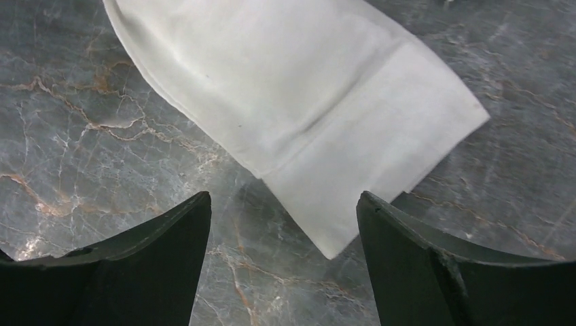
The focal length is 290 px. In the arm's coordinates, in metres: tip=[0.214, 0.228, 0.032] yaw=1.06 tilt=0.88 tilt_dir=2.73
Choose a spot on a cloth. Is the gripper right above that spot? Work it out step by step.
Cloth: at (314, 88)
Spot straight below the gripper: (286, 194)
Offset right in the picture ≈ 0.016 m
Offset up in the picture ≈ 0.056 m
Picture right, in the arm's axes = (cos(yaw), sin(yaw)) = (cos(1.06), sin(1.06)) = (0.489, 0.872)
Picture up, in the arm's axes = (-sin(yaw), cos(yaw)) = (-0.872, 0.489)
Move = offset right × picture right + offset up × picture up = 0.016 × (0.489, 0.872) + 0.056 × (-0.872, 0.489) = (-0.041, 0.041) m
Target = tip + move = (0.214, 0.228) + (-0.041, 0.041) = (0.173, 0.269) m
Distance to move = √((-0.041)² + 0.041²) = 0.058 m
Lined up (within 0.02 m)? 0.058 ≥ 0.02, so no
